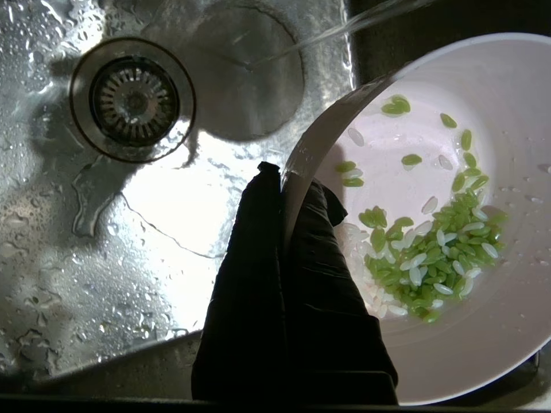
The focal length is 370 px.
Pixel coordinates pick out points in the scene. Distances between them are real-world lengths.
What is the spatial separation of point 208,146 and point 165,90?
0.068 metres

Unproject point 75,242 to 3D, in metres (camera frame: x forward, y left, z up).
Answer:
(0.367, 0.205, -0.037)

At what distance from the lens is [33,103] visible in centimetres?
32.1

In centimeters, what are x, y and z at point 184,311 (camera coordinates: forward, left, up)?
(42.3, 10.5, -12.1)

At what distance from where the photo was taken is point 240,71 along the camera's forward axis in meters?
0.371

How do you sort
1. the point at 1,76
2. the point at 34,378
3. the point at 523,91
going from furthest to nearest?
1. the point at 34,378
2. the point at 1,76
3. the point at 523,91

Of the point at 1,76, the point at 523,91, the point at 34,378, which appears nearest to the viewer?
the point at 523,91

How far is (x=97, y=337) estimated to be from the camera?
0.401 metres

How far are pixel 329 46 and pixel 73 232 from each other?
321 millimetres

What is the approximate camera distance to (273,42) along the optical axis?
0.373 metres

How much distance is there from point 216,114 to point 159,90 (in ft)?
0.195

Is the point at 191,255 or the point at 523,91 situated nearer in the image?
the point at 523,91

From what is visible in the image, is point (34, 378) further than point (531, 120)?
Yes

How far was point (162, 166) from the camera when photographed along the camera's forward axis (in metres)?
0.375

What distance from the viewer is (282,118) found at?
0.397 metres

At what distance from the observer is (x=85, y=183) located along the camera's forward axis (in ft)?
1.164

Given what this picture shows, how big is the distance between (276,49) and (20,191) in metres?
0.285

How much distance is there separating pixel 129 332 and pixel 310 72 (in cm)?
34.7

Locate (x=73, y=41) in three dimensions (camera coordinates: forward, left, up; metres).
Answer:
(0.319, 0.179, 0.147)

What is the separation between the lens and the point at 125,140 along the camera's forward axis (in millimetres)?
357

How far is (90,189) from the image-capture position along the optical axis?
14.09 inches

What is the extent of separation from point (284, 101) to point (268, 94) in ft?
0.063
